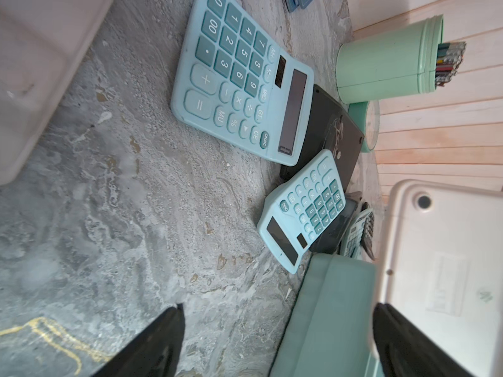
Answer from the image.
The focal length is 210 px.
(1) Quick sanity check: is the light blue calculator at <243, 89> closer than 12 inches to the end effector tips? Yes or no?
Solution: yes
